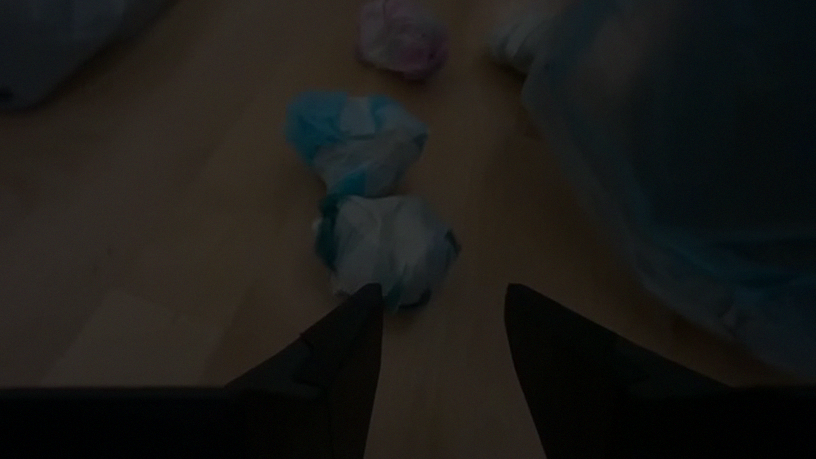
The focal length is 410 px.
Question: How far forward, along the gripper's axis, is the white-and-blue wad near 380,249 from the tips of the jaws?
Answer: Close to 0.038 m.

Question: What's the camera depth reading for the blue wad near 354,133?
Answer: About 0.162 m.

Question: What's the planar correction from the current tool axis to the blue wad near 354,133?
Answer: 0.032 m to the left and 0.037 m up should do it.

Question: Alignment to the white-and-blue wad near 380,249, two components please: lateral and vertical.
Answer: The move is 0.021 m to the left and 0.001 m up.

